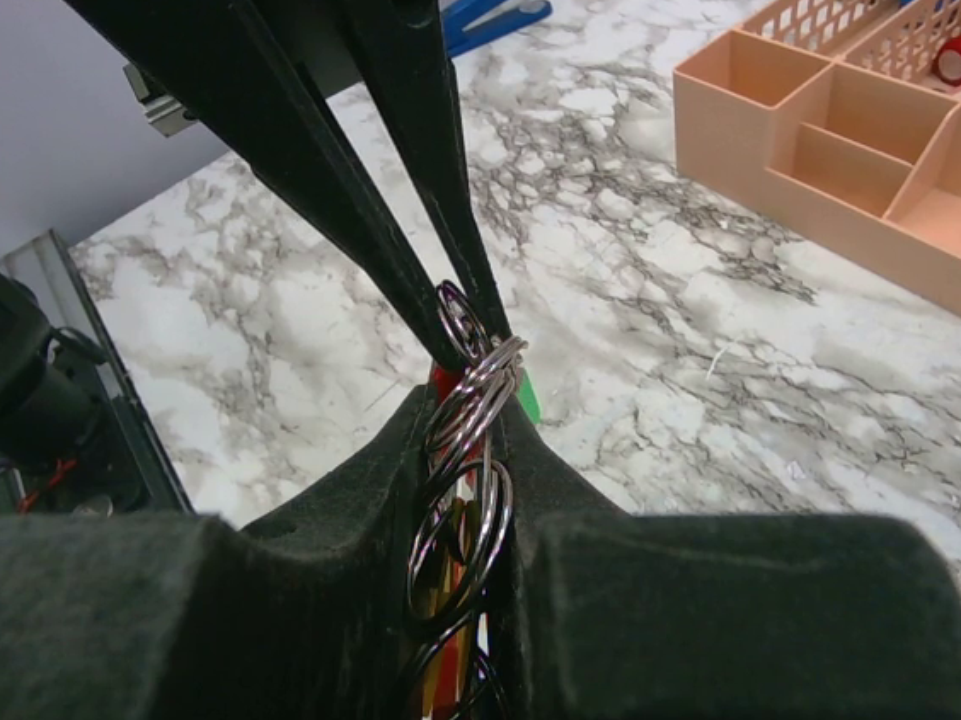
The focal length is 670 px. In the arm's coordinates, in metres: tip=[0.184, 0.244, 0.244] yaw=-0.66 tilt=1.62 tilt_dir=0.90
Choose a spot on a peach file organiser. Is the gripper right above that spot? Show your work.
Peach file organiser: pixel (817, 118)
Going straight down, the gripper lands at: (461, 400)
Error right in the picture ≈ 0.196 m
Error up in the picture ≈ 0.305 m
Picture right, in the arm's axes = (cos(yaw), sin(yaw)) = (cos(-0.66), sin(-0.66)) = (0.790, -0.613)
Picture up, in the arm's axes = (-sin(yaw), cos(yaw)) = (0.613, 0.790)
Move = error right · picture right + error up · picture up = 0.196 · (0.790, -0.613) + 0.305 · (0.613, 0.790) = (0.342, 0.121) m
Goal = tip + move = (0.184, 0.244) + (0.342, 0.121) = (0.526, 0.365) m
Distance to move = √(0.342² + 0.121²) = 0.363 m
Lined up (within 0.02 m)? 0.363 ≥ 0.02, so no
